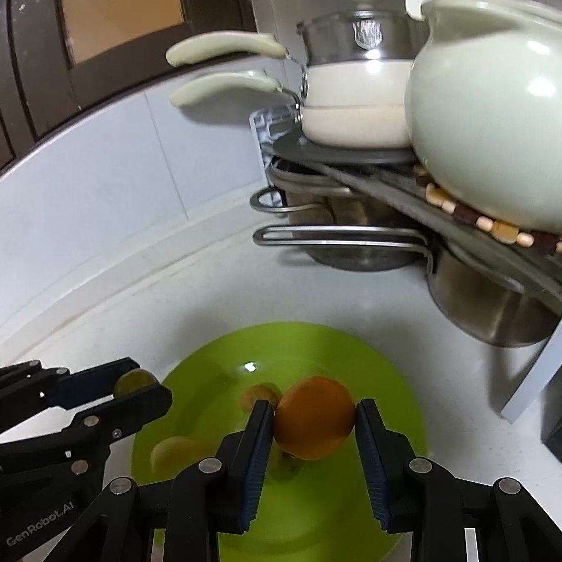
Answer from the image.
Q: For my lab report, what is the width of the small orange located at <313, 419> (inches)? Leave out the unit.
A: 1.2
Q: Which of these is closer to the viewer: the green plate located at <313, 536> or the small orange located at <313, 419>?
A: small orange
Q: Determine the distance from the small orange located at <313, 419> to the green plate located at <313, 536>. Report lengths in inches. Leave out the unit.
A: 4.4
